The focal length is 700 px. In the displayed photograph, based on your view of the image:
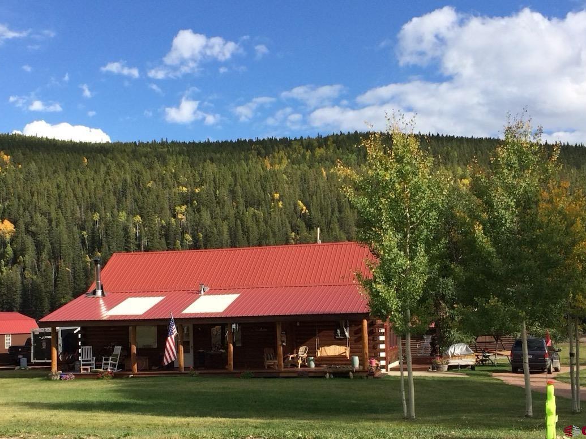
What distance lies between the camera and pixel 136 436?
12.7 meters

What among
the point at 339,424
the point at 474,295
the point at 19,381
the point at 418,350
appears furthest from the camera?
the point at 418,350

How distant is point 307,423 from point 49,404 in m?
8.78

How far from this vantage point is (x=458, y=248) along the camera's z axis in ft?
63.3

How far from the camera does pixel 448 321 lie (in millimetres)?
31243

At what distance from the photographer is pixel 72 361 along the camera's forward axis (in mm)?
32793

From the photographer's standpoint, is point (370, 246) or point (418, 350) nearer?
point (370, 246)

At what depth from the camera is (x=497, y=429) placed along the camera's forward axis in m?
13.7

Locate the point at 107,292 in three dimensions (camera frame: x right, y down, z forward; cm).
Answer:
(-912, 361, 3416)

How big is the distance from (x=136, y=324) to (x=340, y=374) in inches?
341

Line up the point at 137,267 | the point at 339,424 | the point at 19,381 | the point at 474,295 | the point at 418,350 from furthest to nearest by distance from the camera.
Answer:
the point at 418,350 → the point at 137,267 → the point at 19,381 → the point at 474,295 → the point at 339,424

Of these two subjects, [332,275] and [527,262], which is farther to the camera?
[332,275]

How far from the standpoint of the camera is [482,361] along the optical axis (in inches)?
1419

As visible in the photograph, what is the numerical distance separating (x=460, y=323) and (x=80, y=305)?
20296mm

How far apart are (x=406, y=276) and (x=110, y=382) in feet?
49.7

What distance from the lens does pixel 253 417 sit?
647 inches

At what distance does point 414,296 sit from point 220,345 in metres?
16.6

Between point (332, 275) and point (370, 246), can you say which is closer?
point (370, 246)

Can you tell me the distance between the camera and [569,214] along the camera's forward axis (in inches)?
666

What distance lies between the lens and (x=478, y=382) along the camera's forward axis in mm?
25167

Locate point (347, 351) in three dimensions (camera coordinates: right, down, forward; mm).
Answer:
(2243, 5468, 29024)

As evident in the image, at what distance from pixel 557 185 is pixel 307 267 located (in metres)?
16.6

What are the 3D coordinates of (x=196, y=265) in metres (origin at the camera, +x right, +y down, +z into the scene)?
(-4.85, 2.30, 35.06)
